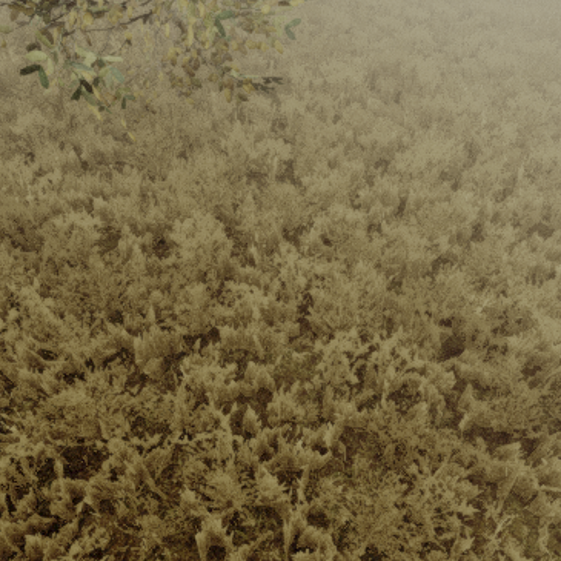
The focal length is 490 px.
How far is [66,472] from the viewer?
380 centimetres

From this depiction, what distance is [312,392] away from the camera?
4.35 m

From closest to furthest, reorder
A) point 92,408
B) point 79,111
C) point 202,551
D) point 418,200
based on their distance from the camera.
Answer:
1. point 202,551
2. point 92,408
3. point 418,200
4. point 79,111

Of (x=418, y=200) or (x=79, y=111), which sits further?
(x=79, y=111)

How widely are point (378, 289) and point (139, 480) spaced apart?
104 inches

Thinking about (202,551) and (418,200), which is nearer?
(202,551)

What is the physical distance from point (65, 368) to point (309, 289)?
2.35 meters

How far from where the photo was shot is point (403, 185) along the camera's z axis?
6.08 m

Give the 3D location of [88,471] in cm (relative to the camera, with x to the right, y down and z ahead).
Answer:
(-146, 146, 381)

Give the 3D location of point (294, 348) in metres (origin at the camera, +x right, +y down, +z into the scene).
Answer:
(0.14, 0.65, 4.68)

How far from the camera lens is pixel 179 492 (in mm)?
3443

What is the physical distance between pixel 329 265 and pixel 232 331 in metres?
1.18

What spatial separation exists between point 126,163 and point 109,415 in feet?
13.0

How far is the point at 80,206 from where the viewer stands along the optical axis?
233 inches

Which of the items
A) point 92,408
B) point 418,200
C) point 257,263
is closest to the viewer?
point 92,408

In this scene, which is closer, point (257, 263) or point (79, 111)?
point (257, 263)

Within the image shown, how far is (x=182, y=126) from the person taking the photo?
6.44m

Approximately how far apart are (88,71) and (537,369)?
514cm

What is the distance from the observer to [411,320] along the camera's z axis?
4.19m

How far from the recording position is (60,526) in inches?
138

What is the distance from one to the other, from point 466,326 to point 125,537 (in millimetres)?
3242

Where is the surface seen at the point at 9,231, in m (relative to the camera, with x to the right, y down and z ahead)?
(-2.67, -0.48, 5.06)

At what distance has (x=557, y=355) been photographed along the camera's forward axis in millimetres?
4374
